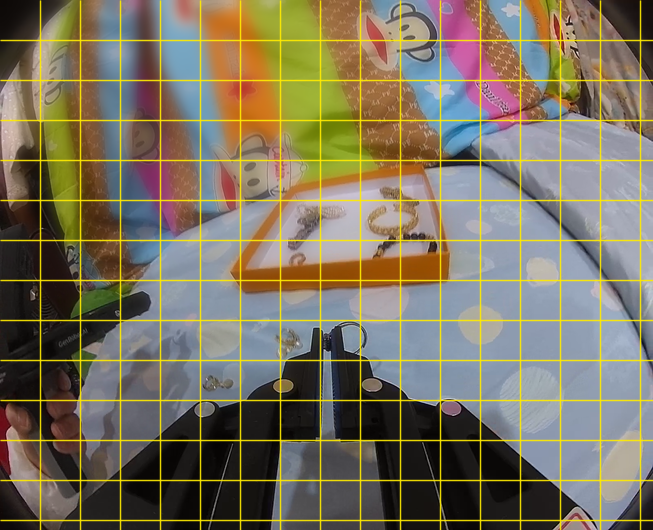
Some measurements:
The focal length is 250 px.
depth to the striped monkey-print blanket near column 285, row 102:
0.446 metres
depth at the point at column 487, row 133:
0.345 metres
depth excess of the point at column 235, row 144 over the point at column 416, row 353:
0.307 metres
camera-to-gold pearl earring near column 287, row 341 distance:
0.199 metres
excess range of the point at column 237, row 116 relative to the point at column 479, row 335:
0.301 metres
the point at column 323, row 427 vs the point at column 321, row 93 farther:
The point at column 321, row 93
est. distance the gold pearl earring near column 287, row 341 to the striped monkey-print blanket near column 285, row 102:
0.495 metres
